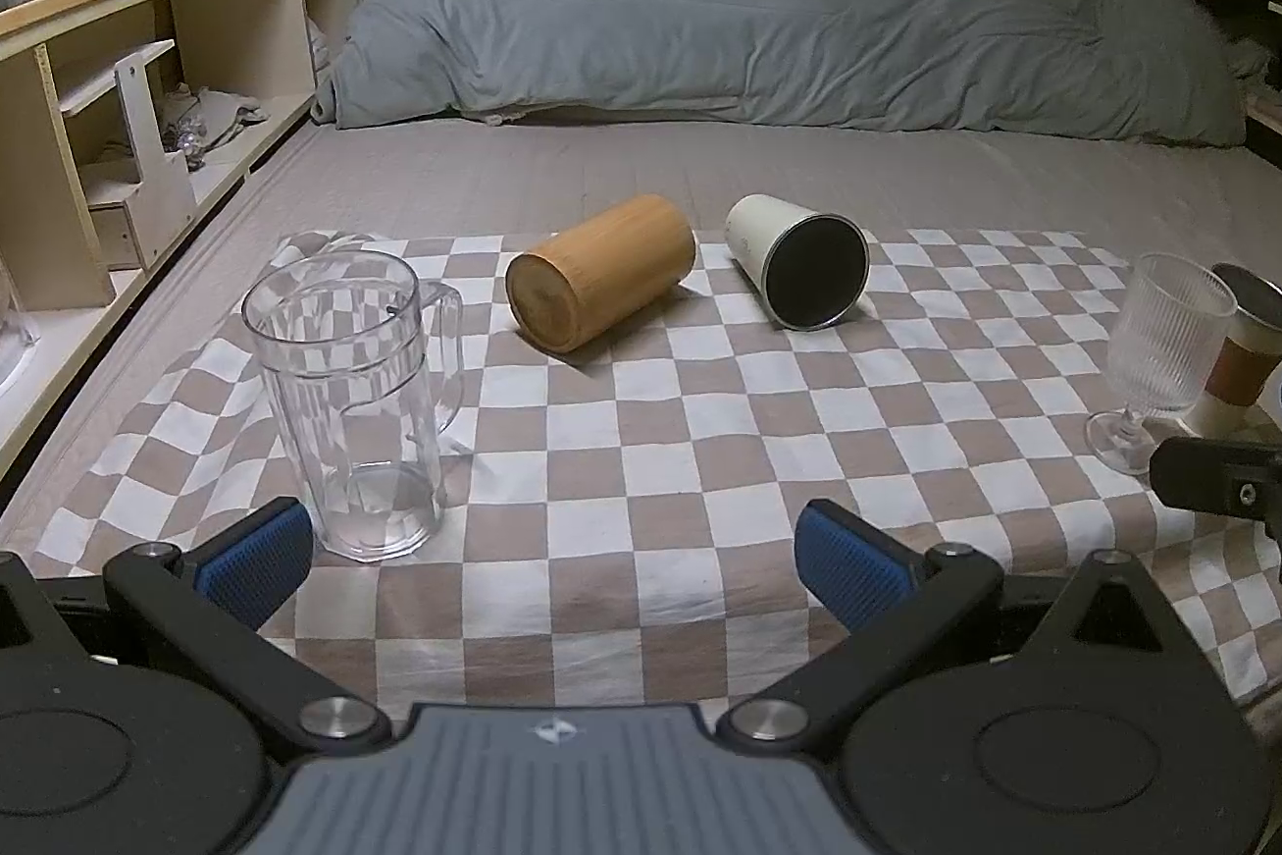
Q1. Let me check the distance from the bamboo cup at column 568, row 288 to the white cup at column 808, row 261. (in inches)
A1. 6.7 inches

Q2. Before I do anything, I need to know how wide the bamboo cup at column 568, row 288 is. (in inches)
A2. 2.6 inches

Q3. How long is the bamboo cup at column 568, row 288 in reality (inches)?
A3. 5.3 inches

